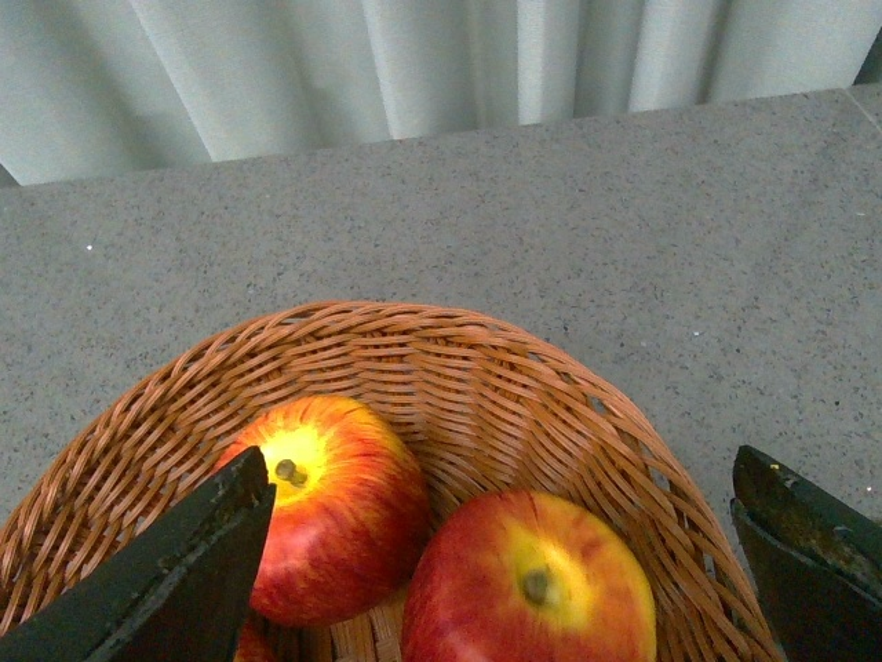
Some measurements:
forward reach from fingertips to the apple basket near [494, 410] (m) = 0.095
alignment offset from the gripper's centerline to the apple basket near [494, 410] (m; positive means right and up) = (0.012, -0.062)
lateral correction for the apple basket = right
